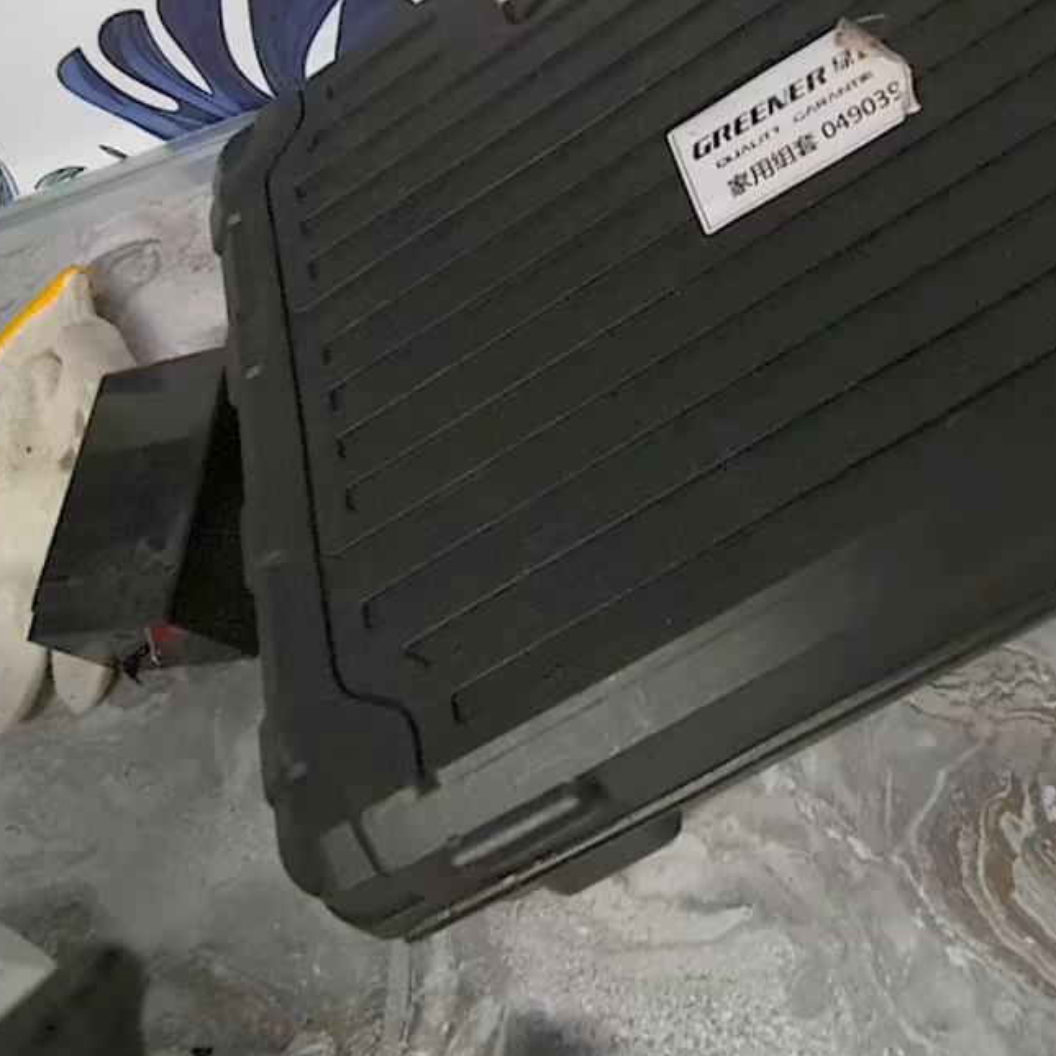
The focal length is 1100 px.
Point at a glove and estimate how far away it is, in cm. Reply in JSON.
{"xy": [56, 346], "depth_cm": 49.4}
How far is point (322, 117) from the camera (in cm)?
39.2
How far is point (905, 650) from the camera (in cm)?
25.2
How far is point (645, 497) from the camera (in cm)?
27.2
